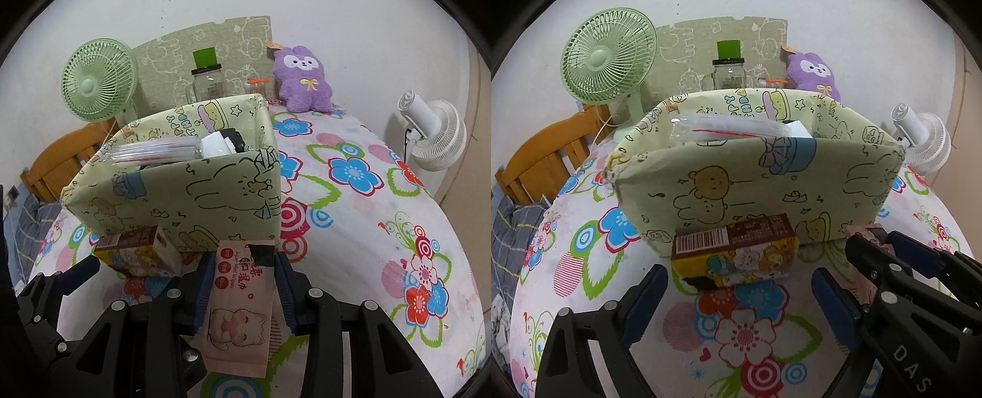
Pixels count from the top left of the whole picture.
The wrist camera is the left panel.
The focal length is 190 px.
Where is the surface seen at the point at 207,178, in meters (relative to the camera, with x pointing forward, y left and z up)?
(0.103, 0.020, 0.017)

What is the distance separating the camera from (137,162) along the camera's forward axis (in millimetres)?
165

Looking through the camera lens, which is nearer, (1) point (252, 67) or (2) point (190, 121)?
(2) point (190, 121)

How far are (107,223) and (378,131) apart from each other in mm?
832

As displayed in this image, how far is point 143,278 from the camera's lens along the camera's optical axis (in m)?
0.16

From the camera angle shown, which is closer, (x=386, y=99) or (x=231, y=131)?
(x=231, y=131)

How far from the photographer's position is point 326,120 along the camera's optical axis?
1.141 feet

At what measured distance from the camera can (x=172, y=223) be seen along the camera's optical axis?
13.7 cm

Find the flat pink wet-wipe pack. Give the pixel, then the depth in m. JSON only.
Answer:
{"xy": [238, 309], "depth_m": 0.097}

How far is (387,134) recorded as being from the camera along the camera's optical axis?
55.4 centimetres

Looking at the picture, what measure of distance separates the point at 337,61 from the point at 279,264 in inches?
24.57

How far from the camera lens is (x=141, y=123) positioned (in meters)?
0.21

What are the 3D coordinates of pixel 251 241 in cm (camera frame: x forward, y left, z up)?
(12.9, -0.5, -2.2)

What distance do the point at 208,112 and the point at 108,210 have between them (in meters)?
0.16

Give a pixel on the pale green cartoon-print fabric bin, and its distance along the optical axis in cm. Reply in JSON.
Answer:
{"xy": [196, 195], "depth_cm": 11.5}

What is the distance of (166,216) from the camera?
130 millimetres

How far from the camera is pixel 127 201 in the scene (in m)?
0.12

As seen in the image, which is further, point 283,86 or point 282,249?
point 283,86

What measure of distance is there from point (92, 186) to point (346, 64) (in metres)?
0.68
